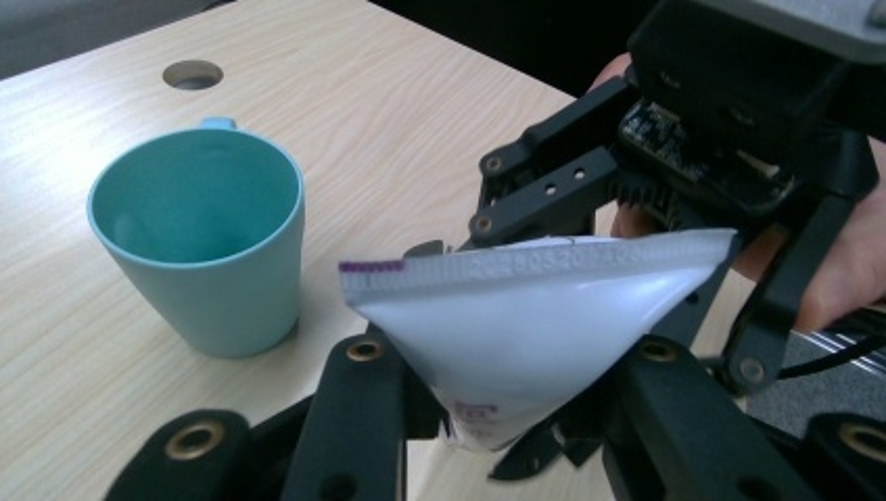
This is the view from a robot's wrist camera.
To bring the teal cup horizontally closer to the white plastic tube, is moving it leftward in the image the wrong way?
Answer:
yes
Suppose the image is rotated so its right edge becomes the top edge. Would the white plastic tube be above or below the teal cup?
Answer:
above
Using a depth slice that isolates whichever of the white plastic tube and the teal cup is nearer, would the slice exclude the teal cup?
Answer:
yes
